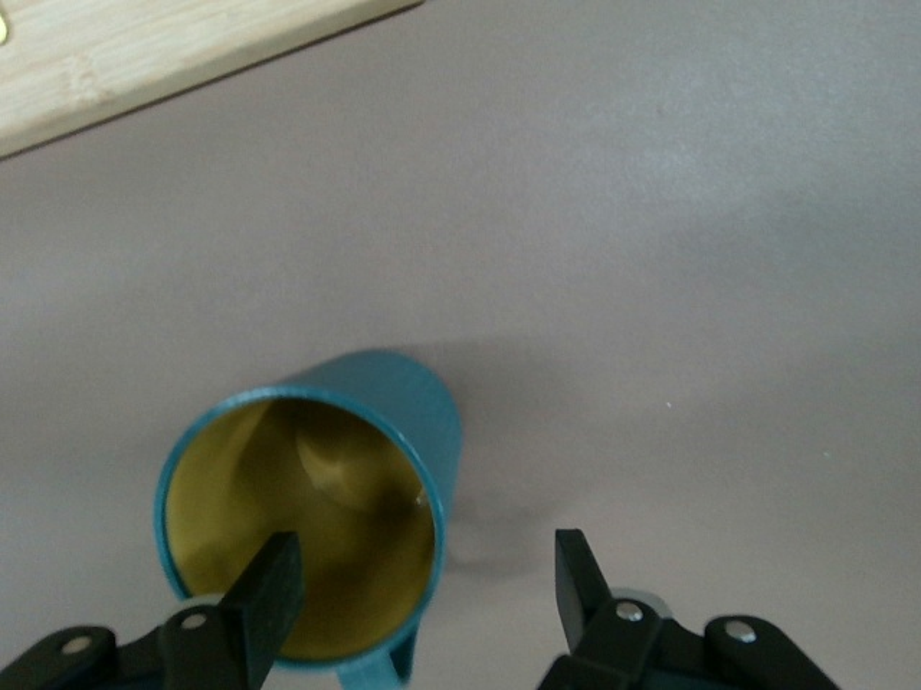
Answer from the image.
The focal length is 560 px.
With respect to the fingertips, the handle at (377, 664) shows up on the left side of the frame.
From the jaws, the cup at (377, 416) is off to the left as seen in the photo.
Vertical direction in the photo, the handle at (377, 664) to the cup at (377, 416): up.
